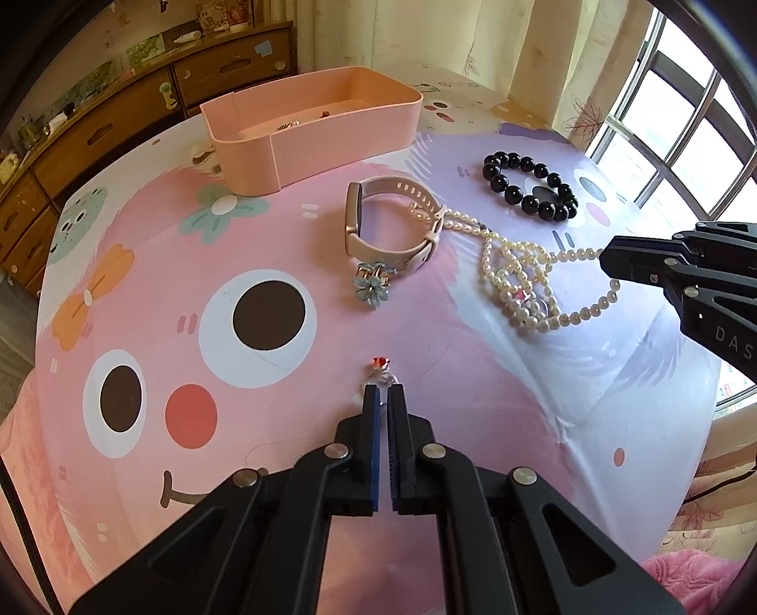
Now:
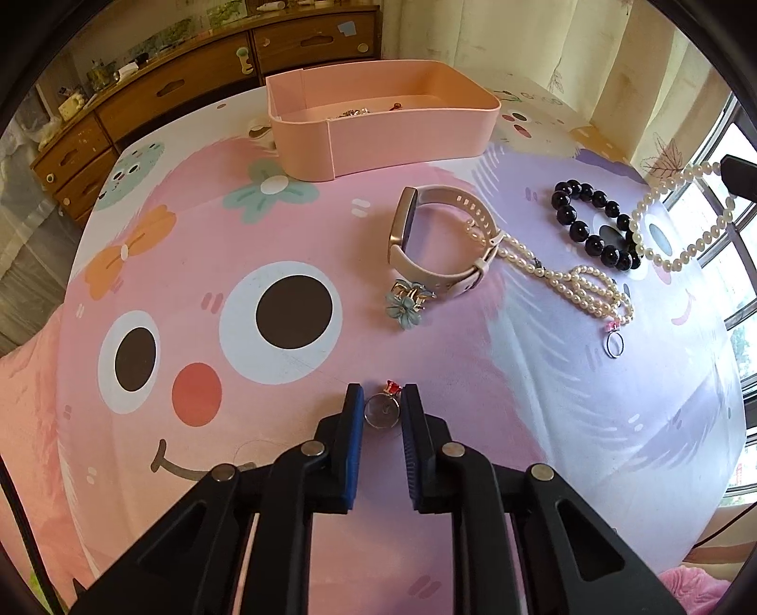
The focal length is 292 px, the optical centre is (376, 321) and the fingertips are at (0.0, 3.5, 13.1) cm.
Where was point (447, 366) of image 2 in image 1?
[423, 332]
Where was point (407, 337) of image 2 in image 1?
[379, 314]
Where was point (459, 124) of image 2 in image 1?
[386, 120]
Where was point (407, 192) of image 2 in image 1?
[352, 187]
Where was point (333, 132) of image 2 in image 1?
[275, 145]
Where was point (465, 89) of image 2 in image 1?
[387, 87]
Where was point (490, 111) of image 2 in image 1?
[413, 104]
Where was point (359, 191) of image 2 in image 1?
[306, 196]
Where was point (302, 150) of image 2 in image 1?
[247, 167]
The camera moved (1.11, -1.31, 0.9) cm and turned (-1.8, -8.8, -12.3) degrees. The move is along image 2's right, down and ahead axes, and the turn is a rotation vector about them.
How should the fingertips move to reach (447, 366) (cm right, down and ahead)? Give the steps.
In image 1: (423, 332)
Lens distortion: too large to triangulate
Depth by eye: about 13.6 cm
Right of the camera = (x - centre x) * depth / focal length = (447 - 376) * 13.6 / 292 = 3.3 cm
Down from the camera = (y - centre y) * depth / focal length = (366 - 321) * 13.6 / 292 = 2.1 cm
From the fingertips = (right, down, depth) - fingertips = (3.3, 2.1, 13.6) - (0.0, 3.5, 13.1) = (3.3, -1.4, 0.5) cm
Would the fingertips close on that exact spot? maybe
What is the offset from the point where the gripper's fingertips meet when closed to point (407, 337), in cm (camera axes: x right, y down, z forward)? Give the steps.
In image 1: (379, 314)
Lens distortion: small
Corrected for the turn = (379, 314) rotated by (1.8, 8.8, 12.3) degrees = (426, 310)
Shift in y = 310 - 337 = -27 px
Pixels from centre = 310 - 321 = -11 px
Depth = (focal length * move down - pixels from centre * move ahead) / shift = (292 * (-1.31) - (-11) * 0.9) / (-27) = (-382.52 - (-9.9)) / (-27) = -372.62 / (-27) = 13.8 cm
Right of the camera = (x - centre x) * depth / focal length = (407 - 376) * 13.8 / 292 = 1.5 cm
Down from the camera = (y - centre y) * depth / focal length = (337 - 321) * 13.8 / 292 = 0.8 cm
From the fingertips = (right, down, depth) - fingertips = (1.5, 0.8, 13.8) - (0.0, 3.5, 13.1) = (1.5, -2.7, 0.7) cm
Would the fingertips close on that exact spot? no
